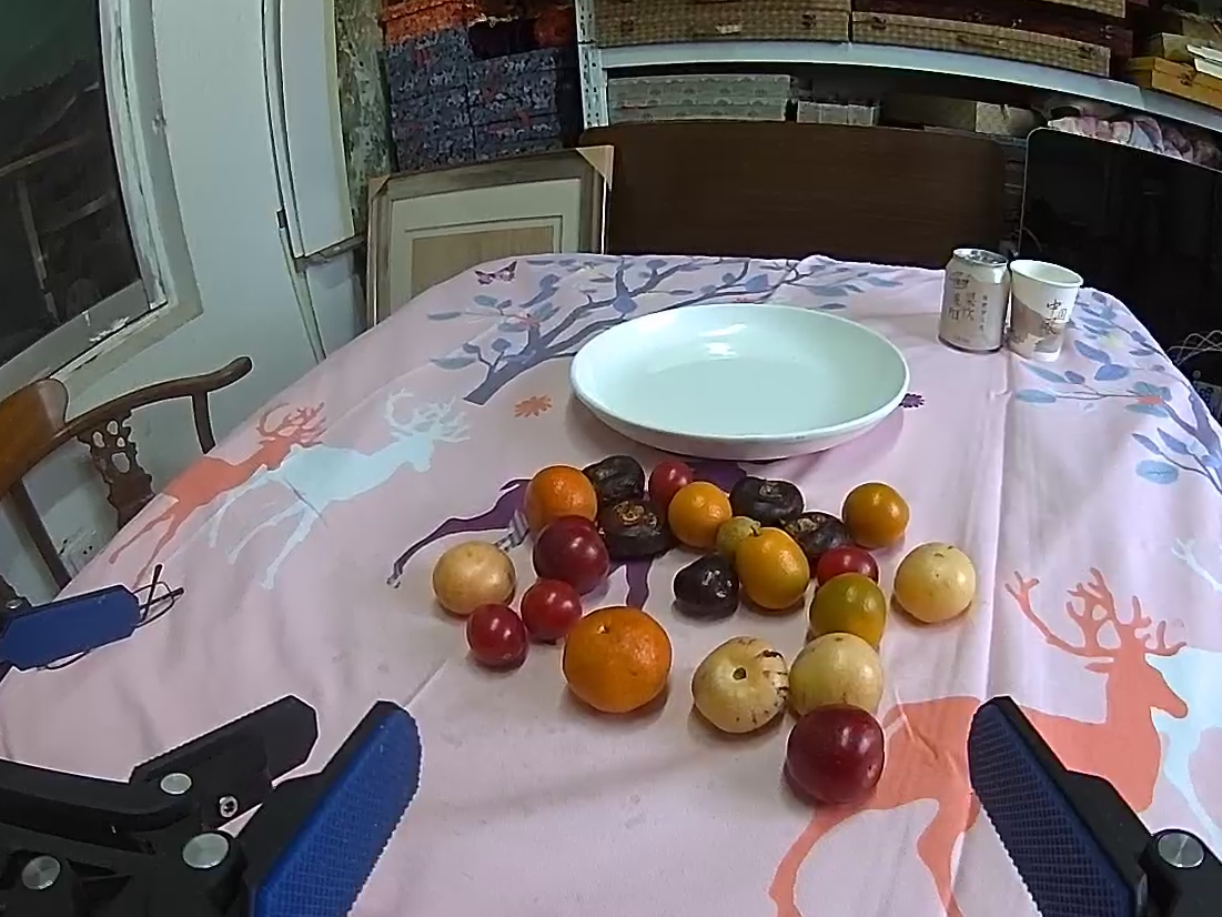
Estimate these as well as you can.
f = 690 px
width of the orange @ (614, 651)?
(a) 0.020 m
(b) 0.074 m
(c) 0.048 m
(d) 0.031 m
(c) 0.048 m

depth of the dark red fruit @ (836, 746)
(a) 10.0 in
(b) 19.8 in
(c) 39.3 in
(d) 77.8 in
(a) 10.0 in

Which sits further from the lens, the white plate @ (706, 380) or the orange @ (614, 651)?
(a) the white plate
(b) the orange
(a) the white plate

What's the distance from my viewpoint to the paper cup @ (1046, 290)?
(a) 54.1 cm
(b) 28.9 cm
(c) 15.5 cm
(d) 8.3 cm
(a) 54.1 cm

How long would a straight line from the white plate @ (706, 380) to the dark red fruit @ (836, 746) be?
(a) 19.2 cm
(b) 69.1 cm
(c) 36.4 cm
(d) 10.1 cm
(c) 36.4 cm

